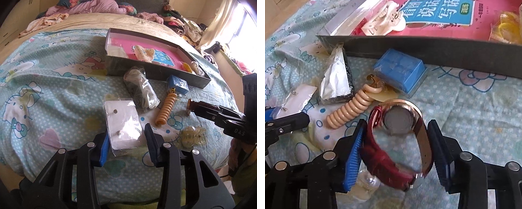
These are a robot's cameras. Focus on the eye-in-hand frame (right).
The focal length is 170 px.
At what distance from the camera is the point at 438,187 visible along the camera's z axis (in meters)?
0.11

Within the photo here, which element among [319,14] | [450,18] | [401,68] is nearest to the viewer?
[401,68]

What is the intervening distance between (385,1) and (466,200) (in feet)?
1.12

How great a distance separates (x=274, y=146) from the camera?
0.667ft

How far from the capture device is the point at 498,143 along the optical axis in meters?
0.11

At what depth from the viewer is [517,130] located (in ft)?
0.35

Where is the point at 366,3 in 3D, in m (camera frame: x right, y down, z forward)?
(-0.054, -0.194, 0.279)

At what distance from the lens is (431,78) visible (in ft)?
0.52

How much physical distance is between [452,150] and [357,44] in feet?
0.51

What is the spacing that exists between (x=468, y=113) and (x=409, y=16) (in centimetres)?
17.4

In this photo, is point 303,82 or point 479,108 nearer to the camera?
point 479,108

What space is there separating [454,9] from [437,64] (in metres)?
0.11

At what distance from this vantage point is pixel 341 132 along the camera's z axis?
0.17 m

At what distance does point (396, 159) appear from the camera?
5.31 inches

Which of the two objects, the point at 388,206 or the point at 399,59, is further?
the point at 399,59

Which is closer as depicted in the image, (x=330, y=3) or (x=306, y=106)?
(x=306, y=106)

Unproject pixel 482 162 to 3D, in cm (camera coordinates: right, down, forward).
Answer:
(4.4, 3.0, 7.2)

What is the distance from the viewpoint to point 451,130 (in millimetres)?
131

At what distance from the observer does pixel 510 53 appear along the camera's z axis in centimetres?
10.6

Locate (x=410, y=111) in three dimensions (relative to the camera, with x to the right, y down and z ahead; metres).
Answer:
(0.013, 0.005, 0.126)

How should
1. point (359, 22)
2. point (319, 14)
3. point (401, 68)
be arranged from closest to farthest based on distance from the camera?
point (401, 68) < point (359, 22) < point (319, 14)

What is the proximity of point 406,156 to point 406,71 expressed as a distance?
0.237 feet

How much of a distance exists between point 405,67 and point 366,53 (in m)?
0.07
